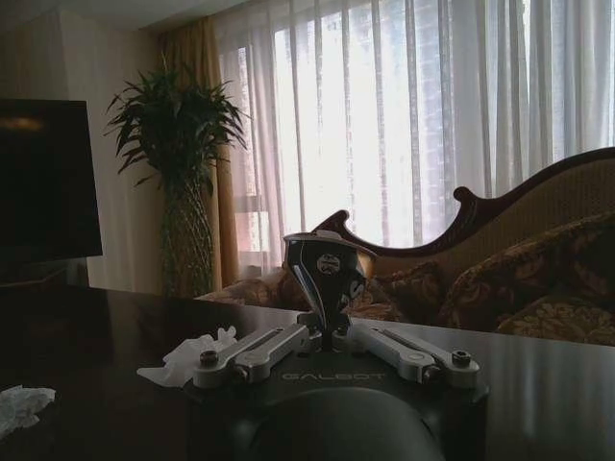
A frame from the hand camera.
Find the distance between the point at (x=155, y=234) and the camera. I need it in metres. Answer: Roughly 2.879 metres
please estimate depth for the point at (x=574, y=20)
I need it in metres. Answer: Roughly 1.804 metres
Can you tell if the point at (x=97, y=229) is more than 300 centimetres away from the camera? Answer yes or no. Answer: No
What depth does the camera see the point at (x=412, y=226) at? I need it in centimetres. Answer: Roughly 223.9 centimetres
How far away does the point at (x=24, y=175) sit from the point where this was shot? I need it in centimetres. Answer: Roughly 213.5 centimetres
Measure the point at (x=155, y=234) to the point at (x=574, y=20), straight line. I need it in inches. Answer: Roughly 112.8 inches
